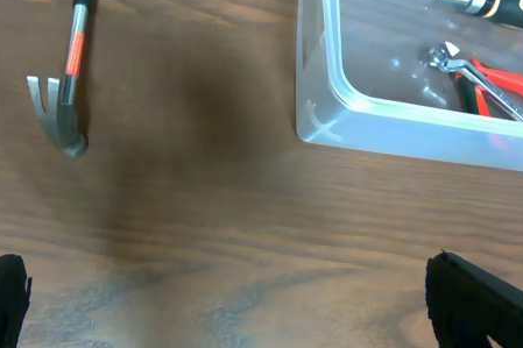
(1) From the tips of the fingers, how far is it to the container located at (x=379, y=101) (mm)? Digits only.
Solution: 127
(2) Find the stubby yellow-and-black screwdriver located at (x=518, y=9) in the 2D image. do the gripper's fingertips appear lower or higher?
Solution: lower
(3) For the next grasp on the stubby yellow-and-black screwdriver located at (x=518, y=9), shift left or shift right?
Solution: right
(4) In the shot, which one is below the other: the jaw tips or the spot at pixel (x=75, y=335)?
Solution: the spot at pixel (x=75, y=335)
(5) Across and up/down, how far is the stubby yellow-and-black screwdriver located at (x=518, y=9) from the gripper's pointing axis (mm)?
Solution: 246 to the right, then 29 up
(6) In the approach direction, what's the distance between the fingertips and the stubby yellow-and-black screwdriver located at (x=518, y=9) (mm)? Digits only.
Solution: 276
